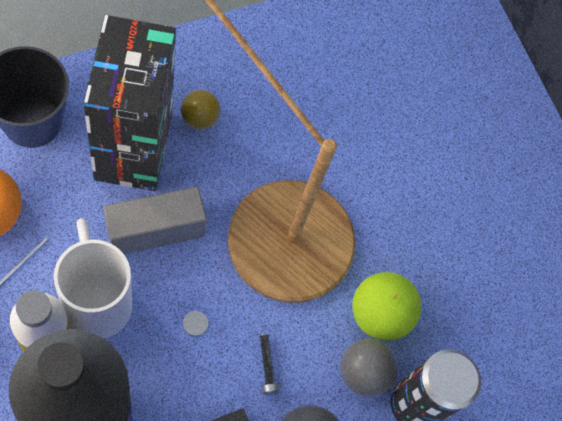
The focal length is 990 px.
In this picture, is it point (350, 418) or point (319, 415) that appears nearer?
point (319, 415)

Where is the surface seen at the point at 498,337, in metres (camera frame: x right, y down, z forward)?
(0.225, 0.132, 1.034)

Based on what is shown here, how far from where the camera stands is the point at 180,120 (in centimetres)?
107.9

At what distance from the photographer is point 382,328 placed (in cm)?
97.1

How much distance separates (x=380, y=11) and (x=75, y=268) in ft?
1.551

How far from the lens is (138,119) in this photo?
892mm

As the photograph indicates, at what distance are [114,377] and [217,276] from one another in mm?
310

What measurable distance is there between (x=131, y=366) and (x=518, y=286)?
413mm

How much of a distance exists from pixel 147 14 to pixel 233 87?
0.352 m

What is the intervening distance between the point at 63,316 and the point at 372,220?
352 mm

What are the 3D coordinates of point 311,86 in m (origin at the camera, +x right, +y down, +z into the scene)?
(0.034, -0.139, 1.114)

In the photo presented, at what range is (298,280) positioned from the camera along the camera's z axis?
1.015 metres

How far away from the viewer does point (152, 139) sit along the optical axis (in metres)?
0.926

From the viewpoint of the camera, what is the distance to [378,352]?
95.6cm

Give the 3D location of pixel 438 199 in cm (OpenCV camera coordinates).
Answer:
(17.1, -1.2, 108.3)

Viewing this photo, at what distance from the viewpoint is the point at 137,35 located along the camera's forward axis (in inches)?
35.68

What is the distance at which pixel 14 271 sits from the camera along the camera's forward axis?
0.992 meters

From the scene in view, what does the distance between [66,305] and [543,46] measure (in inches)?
23.85

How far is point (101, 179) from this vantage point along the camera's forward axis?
1.034m
